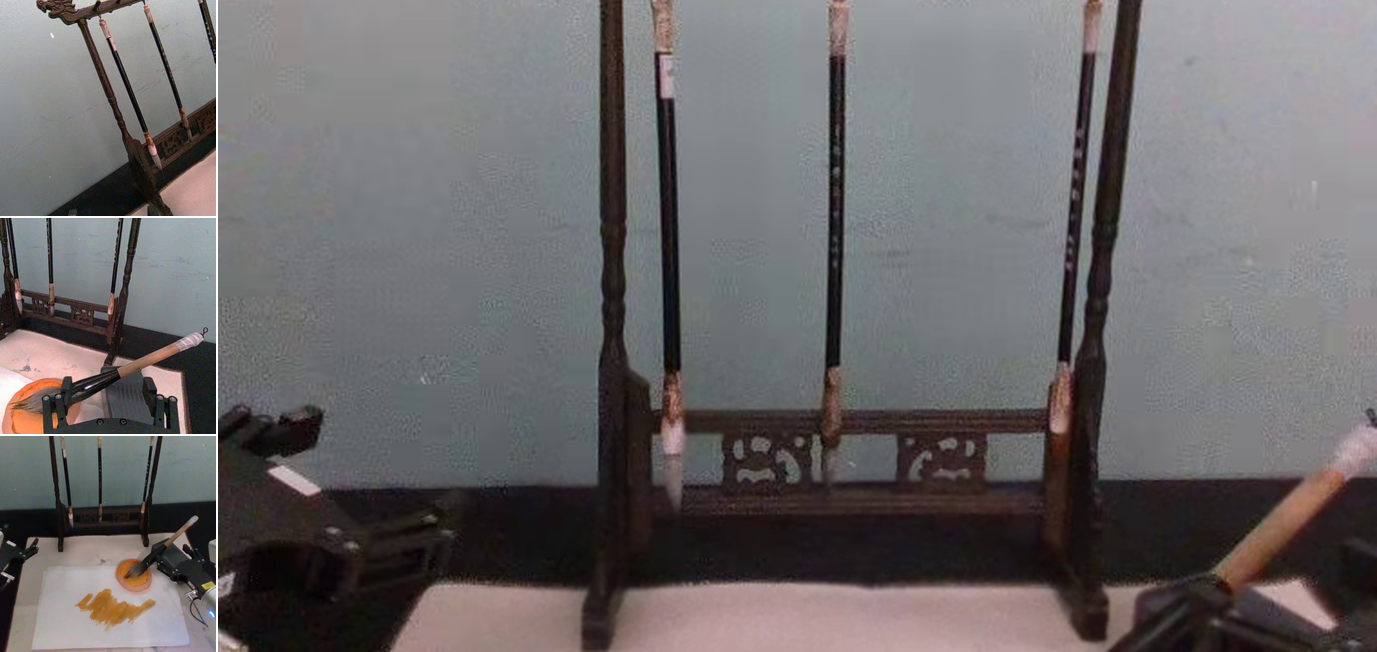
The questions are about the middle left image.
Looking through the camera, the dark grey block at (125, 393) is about 230 millimeters away.
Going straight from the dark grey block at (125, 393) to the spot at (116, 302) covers 151 millimeters.
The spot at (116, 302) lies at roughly 310 millimeters from the camera.
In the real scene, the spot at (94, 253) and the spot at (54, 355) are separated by 278 millimeters, point to point.
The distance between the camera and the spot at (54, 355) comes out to 354 millimeters.
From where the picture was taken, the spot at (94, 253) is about 455 millimeters away.
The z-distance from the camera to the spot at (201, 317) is 448 millimeters.
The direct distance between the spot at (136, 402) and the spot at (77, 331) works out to 264 millimeters.
